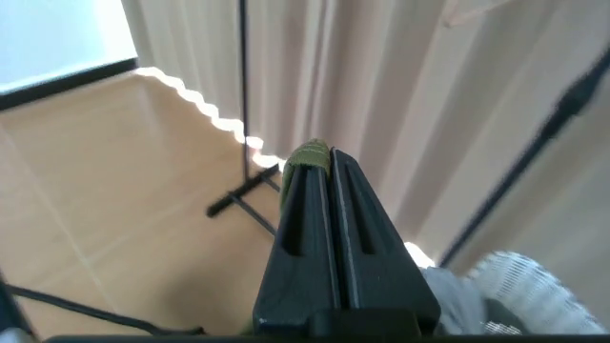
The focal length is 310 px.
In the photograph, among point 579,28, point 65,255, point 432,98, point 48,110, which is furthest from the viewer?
point 48,110

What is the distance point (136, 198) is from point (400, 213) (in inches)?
38.89

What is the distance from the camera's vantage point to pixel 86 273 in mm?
987

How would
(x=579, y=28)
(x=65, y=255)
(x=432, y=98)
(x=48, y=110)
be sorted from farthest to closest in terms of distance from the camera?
1. (x=48, y=110)
2. (x=65, y=255)
3. (x=432, y=98)
4. (x=579, y=28)

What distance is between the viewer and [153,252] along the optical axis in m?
1.04

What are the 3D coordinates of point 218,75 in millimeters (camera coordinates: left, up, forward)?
(352, 402, 1290)

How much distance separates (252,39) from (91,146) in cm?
89.4

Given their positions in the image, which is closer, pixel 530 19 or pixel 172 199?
pixel 530 19

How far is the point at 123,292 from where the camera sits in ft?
3.12

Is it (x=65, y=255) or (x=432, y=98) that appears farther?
(x=65, y=255)

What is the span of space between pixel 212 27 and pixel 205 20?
37 millimetres

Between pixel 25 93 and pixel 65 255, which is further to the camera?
pixel 25 93

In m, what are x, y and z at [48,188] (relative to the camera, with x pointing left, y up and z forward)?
(1.002, -0.063, 1.203)

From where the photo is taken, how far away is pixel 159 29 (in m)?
1.38

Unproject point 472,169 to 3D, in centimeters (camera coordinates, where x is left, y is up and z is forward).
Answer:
(-43.8, 0.8, 80.1)

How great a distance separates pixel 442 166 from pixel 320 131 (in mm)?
414

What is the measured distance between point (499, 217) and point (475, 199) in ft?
0.24

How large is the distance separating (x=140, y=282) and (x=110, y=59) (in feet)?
4.95

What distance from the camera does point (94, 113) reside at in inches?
59.58

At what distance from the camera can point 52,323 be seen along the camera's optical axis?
88.5 centimetres

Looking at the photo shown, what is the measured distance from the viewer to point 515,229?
804mm

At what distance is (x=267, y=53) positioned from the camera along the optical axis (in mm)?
1027

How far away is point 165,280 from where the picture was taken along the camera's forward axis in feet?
3.22
